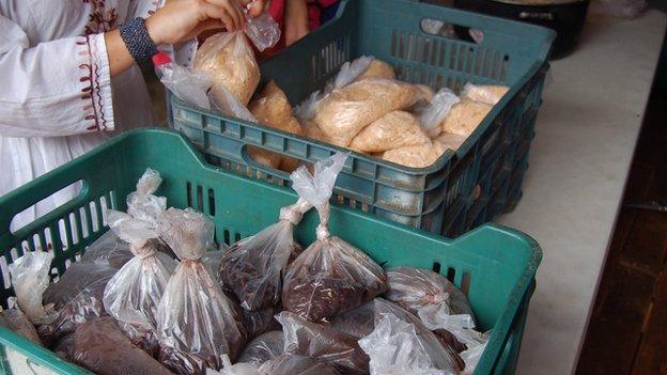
Q1. camera distance: the plastic bag at 327,258 less than the bag of rice at 361,107? Answer in JSON.
A1. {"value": true}

Q2. does the black beaded bracelet at 138,40 exceed 60 centimeters in distance from the camera
Answer in JSON.
A2. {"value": true}

Q3. distance from camera to the surface at 392,274? [cm] Answer in JSON.
A3. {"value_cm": 123}

Q4. Which would the camera see as farther away: the surface at 63,1 or the surface at 308,88? Answer in JSON.
A4. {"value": "surface at 308,88"}

Q5. What's the camera depth reading for the surface at 62,12? [cm] Answer in JSON.
A5. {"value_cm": 140}

Q6. Report the point-to-point distance between the plastic bag at 327,258 and the bag of rice at 361,107. [cm] Answer in JSON.
A6. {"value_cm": 32}

Q7. Tell me the distance between the surface at 392,274 and the black beaded bracelet at 138,40. [cm] Answer in JSON.
A7. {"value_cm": 45}

